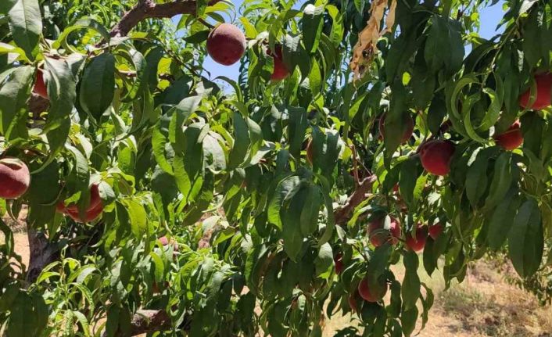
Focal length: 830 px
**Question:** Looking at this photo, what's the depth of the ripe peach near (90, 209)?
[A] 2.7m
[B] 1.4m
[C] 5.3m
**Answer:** B

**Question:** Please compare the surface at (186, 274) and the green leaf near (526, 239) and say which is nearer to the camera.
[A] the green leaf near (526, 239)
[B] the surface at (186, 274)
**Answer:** A

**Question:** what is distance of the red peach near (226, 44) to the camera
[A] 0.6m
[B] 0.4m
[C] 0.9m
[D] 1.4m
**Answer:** D

